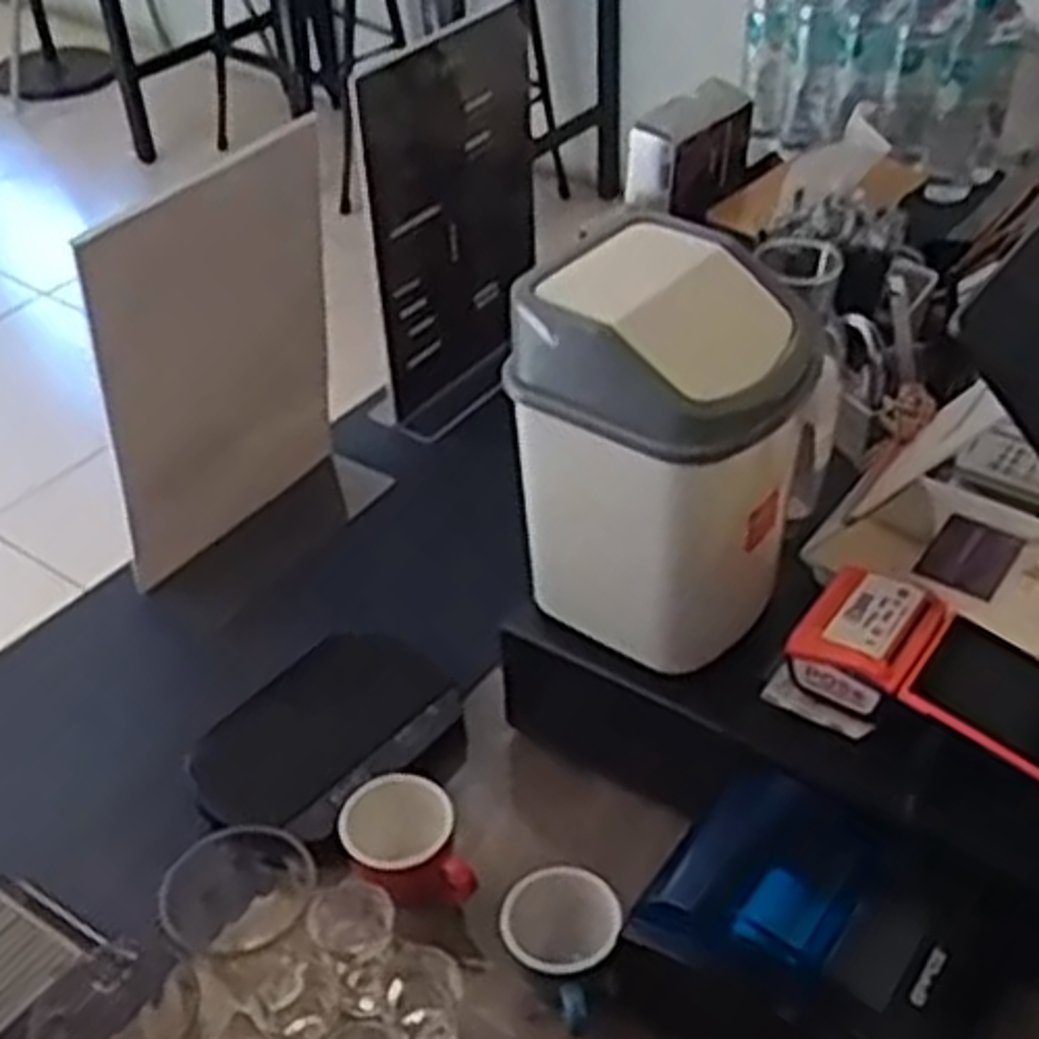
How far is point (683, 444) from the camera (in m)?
0.66
